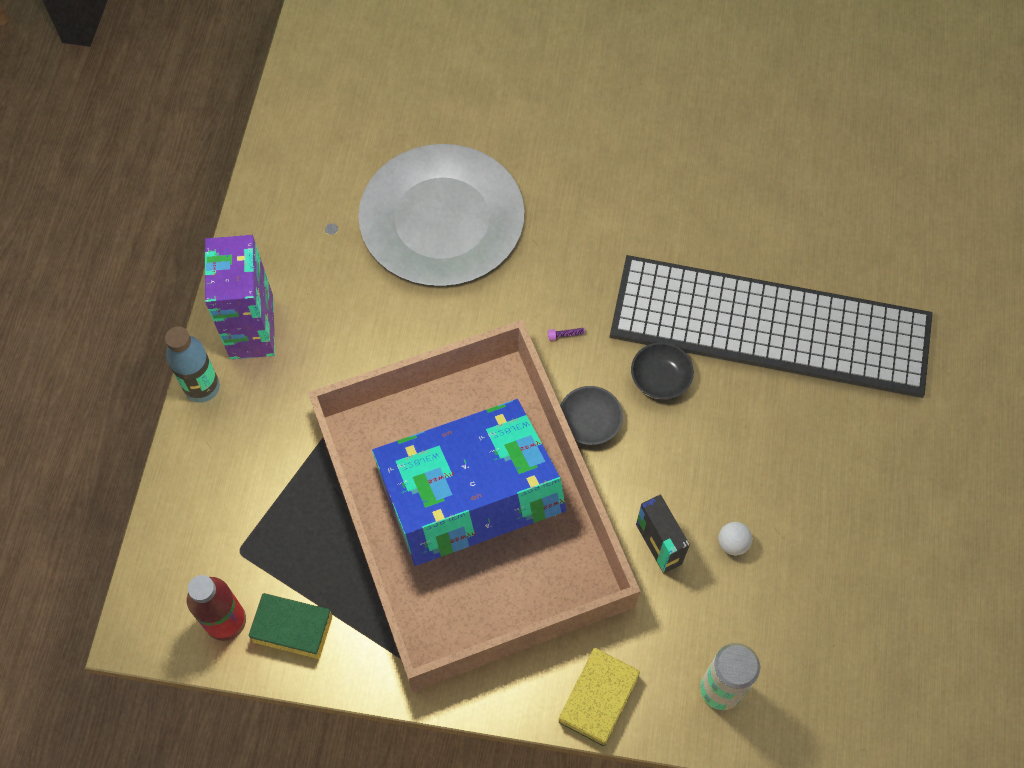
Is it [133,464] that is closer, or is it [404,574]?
[404,574]

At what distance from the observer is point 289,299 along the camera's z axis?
1889 millimetres

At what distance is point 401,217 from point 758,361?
0.55 metres

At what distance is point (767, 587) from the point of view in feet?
5.63

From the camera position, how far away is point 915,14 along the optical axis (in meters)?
2.10

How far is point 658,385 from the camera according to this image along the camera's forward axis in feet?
6.00

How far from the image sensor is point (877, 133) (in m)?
2.01

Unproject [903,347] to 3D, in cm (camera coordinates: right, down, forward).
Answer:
(53.8, -5.0, 184.0)

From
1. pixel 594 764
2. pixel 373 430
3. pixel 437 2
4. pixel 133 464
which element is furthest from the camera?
pixel 133 464

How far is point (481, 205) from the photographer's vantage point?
195.0 centimetres

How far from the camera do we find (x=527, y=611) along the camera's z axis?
1699 mm

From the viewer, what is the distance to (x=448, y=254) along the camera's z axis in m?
1.92

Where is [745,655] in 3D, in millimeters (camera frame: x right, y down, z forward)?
(269, 313, 1543)

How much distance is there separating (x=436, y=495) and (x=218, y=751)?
1.02m

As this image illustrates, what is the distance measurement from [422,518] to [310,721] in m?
0.96

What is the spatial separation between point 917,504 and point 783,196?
1.627 feet

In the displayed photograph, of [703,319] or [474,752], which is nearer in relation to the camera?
[703,319]
